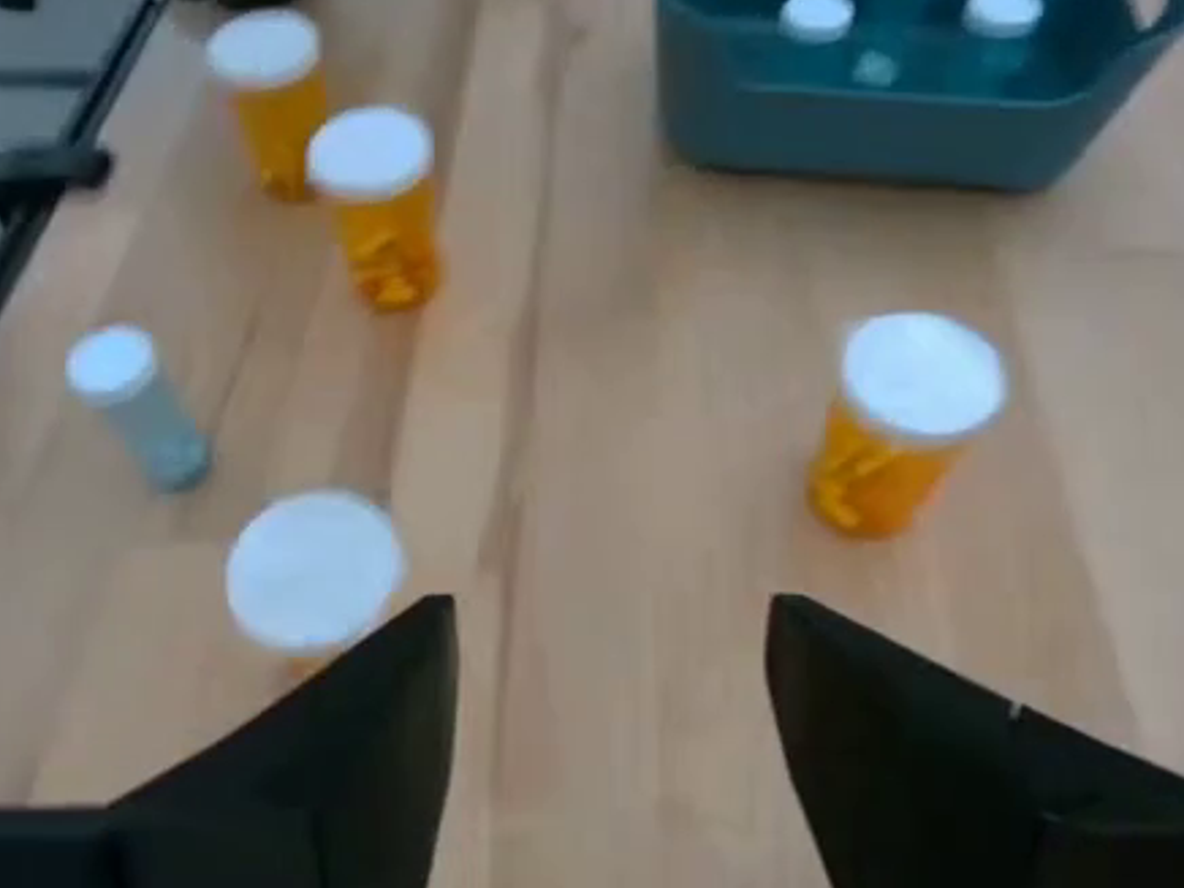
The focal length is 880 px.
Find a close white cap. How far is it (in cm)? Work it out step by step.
Location: (367, 158)
Edge pixels: (308, 153), (433, 153)
Span in the image = 433 - 308 = 125 px
True span ≈ 4.5 cm
Depth = focal length · true span / span in the image = 880 · 4.5 / 125 = 31.7 cm
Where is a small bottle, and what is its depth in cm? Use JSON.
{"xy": [120, 381], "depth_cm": 27.0}
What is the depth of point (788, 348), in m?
0.340
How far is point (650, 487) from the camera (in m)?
0.310
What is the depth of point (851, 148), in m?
0.366
